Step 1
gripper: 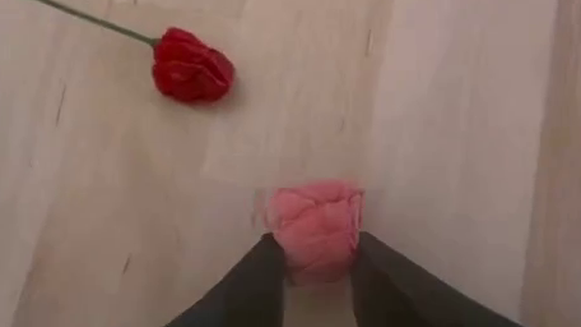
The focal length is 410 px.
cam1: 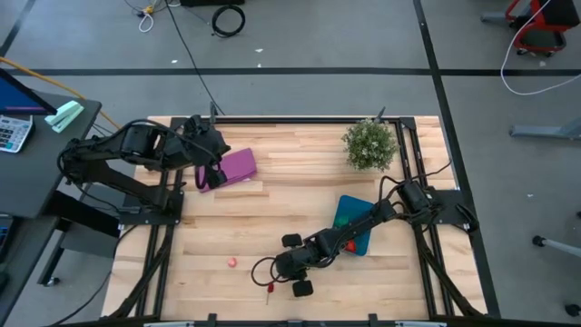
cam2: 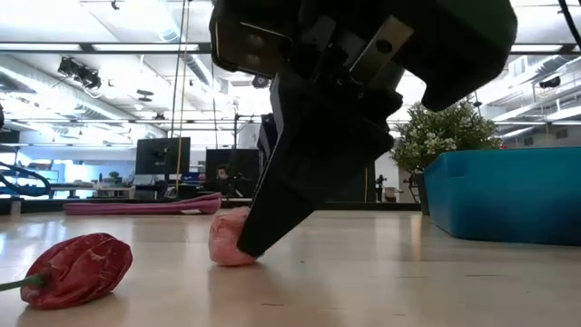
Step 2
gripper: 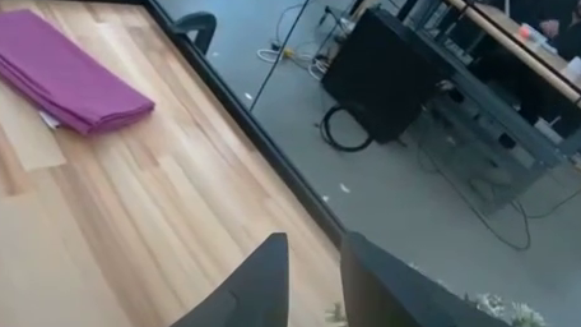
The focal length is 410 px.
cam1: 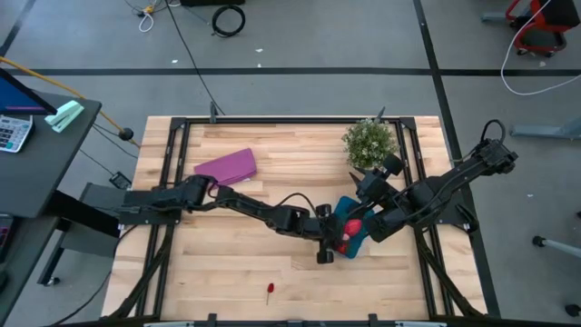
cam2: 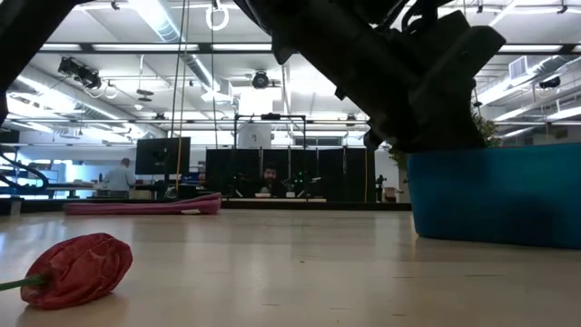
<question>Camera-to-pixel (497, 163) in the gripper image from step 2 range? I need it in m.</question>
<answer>Close to 2.707 metres.</answer>
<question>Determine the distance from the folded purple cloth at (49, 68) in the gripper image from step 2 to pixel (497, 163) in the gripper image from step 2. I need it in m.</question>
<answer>That's roughly 2.758 metres.</answer>
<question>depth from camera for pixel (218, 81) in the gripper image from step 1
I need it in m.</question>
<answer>It's about 0.118 metres away.</answer>
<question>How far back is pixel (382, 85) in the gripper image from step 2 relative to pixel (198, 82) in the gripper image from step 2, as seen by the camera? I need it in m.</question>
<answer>1.799 metres more distance.</answer>
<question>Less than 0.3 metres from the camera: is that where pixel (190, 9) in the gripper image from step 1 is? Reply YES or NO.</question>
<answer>YES</answer>
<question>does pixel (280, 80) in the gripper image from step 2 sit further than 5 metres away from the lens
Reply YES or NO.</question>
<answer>NO</answer>
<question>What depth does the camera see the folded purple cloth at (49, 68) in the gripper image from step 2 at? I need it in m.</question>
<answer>0.493 metres or so.</answer>
